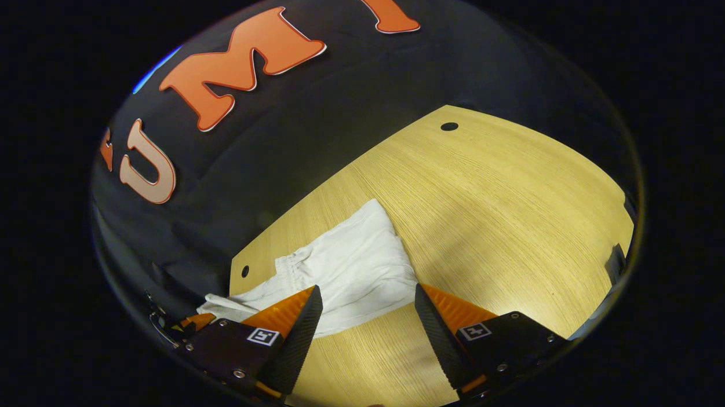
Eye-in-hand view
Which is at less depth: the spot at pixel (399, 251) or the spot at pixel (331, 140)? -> spot at pixel (399, 251)
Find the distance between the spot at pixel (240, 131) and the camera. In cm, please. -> 35.6
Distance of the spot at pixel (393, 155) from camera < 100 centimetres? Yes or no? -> Yes
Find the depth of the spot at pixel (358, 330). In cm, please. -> 24.8
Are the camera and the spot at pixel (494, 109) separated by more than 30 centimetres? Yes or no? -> Yes
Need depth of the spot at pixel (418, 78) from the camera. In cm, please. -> 42.6
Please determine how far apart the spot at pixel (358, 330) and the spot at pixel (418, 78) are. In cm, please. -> 73.1
